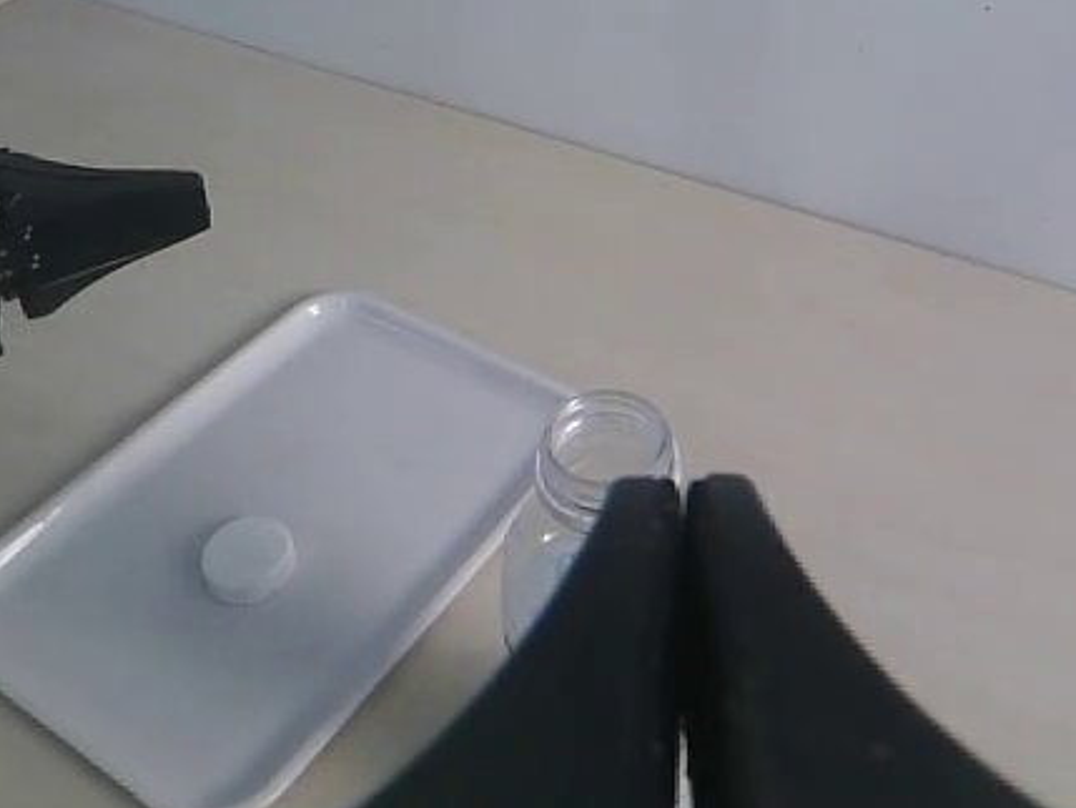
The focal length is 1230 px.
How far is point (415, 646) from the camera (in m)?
0.539
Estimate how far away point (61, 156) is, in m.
0.807
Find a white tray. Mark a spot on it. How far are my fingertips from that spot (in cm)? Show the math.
Where the fingertips would meet: pixel (687, 571), depth ≈ 12.0 cm
White tray: pixel (359, 425), depth ≈ 63.4 cm
Forward = object depth − fingertip depth = 63.4 − 12.0 = 51.4 cm
Right of the fingertips ≈ -16.1 cm
Down from the fingertips ≈ 6.9 cm
Straight-line distance = √(forward² + right² + down²) = √(51.4² + (-16.1)² + 6.9²) = 54.3 cm
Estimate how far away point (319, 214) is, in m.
0.766
